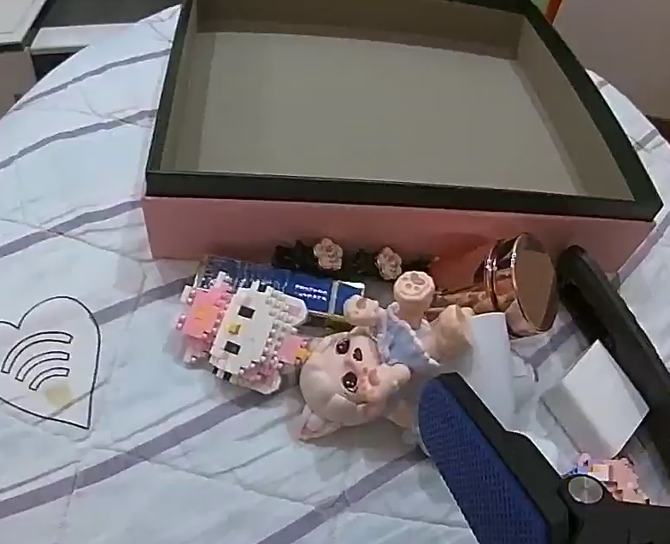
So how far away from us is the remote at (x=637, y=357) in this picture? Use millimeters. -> The depth is 236 mm.
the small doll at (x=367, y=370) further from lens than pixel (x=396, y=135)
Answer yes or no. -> No.
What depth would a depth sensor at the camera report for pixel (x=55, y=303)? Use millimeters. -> 224 mm.
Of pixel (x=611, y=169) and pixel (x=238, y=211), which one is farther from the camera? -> It would be pixel (x=611, y=169).
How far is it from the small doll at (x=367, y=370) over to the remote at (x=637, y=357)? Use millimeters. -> Just about 147 mm.
